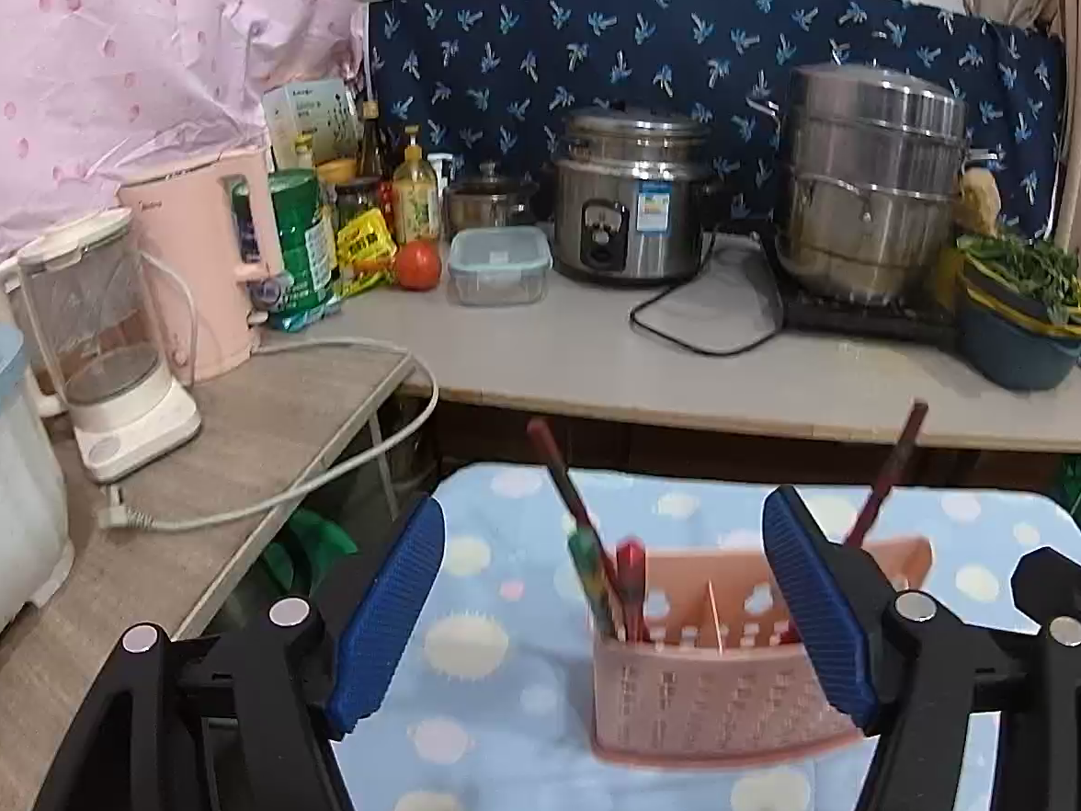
Prompt: With the camera looking straight north, which compass direction, east or west, leads from the red chopstick at pixel 892,472 toward the rice cooker at pixel 636,173?
A. east
B. west
Response: B

Prompt: Shove the red chopstick at pixel 892,472 toward the rice cooker at pixel 636,173: does it go right or left in this picture?
A. right
B. left
Response: B

Prompt: Which direction should the red chopstick at pixel 892,472 be pushed, toward the camera or away from the camera, so it ends up the same distance from the lens as the rice cooker at pixel 636,173?
A. toward the camera
B. away from the camera
Response: B

